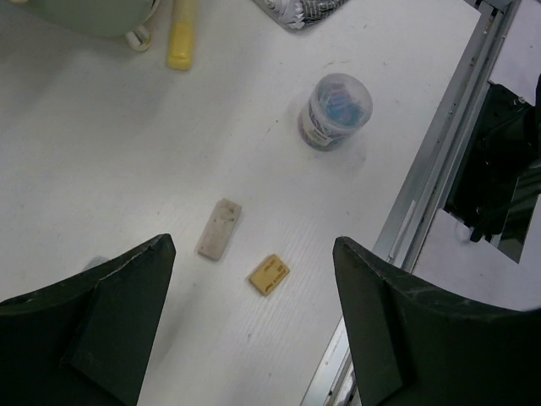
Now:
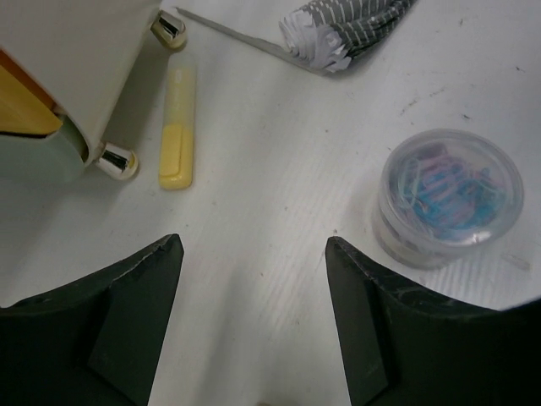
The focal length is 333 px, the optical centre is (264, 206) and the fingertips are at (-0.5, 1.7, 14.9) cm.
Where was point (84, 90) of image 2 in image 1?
out of view
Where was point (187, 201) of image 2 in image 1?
[185, 79]
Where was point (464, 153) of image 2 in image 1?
[352, 91]
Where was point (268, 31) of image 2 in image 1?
out of view
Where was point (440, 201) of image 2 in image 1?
[337, 110]
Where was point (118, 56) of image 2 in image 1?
out of view
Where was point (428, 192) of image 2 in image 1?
[333, 104]
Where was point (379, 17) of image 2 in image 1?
[324, 4]
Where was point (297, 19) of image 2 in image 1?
out of view
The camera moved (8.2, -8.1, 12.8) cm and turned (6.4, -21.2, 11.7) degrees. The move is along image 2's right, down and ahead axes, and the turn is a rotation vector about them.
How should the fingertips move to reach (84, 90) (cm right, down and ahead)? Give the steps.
In image 1: out of view, so can't triangulate
Estimated depth ≈ 16.0 cm
Right of the camera ≈ -8.8 cm
Down from the camera ≈ -5.6 cm
Offset = (right, down, depth) - fingertips = (-8.8, -5.6, 16.0) - (-0.5, 1.7, 14.9) = (-8.3, -7.3, 1.1) cm
If I closed now, would that point be between the fingertips? no
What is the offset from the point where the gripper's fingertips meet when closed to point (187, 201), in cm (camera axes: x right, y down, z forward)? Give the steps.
In image 1: (185, 79)
Lens distortion: small
Without the rotation = (185, 79) rotated by (-6.4, 21.2, -11.7) degrees = (291, 128)
Parallax in x = 291 - 187 = 104 px
Pixels from centre = 291 - 264 = 27 px
Depth = (focal length * move right - pixels from centre * move ahead) / parallax = (333 * 8.2 - 27 * 12.8) / 104 = (2730.6 - 345.6) / 104 = 2385 / 104 = 22.9 cm
Right of the camera = (x - centre x) * depth / focal length = (187 - 264) * 22.9 / 333 = -5.3 cm
Down from the camera = (y - centre y) * depth / focal length = (201 - 206) * 22.9 / 333 = -0.3 cm
Offset = (right, down, depth) - fingertips = (-5.3, -0.3, 22.9) - (-0.5, 1.7, 14.9) = (-4.8, -2.0, 8.0) cm
If I closed now, would that point be between the fingertips? no
